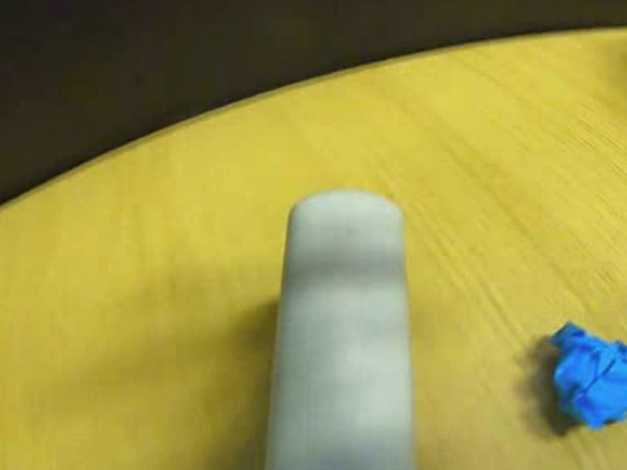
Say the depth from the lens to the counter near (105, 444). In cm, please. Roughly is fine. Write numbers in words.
nineteen centimetres

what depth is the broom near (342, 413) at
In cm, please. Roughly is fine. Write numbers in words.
eleven centimetres

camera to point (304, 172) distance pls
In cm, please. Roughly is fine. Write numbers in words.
twenty-nine centimetres

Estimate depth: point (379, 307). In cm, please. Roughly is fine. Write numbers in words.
thirteen centimetres

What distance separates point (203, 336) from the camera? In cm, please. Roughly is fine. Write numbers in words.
twenty-two centimetres

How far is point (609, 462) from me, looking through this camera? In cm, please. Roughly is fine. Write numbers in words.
fifteen centimetres

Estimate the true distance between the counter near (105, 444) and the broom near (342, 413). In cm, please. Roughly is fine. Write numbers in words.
thirteen centimetres

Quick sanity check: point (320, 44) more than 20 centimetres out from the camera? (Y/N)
Y

